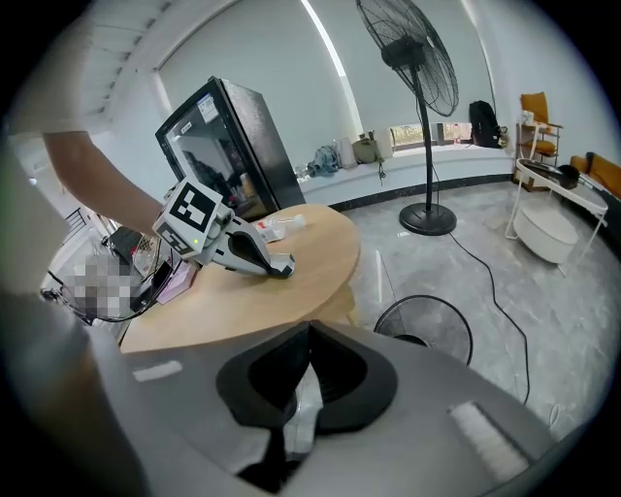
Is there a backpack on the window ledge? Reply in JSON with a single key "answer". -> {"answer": "yes"}
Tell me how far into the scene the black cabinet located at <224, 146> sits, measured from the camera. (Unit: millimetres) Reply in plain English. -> It's roughly 450 mm from the lens.
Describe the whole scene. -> This is a fisheye view of a bright room with a shiny grey floor, seen from above a dark gripper. An arm reaches in with another gripper, marked with black-and-white patterns, over a wooden table. Behind it are a black cabinet with a glass front, a tall black fan, a ledge with bags on it, and a white cart and chairs on the right.
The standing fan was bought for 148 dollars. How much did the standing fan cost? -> The standing fan cost 148 dollars.
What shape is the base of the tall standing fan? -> The base of the standing fan is round.
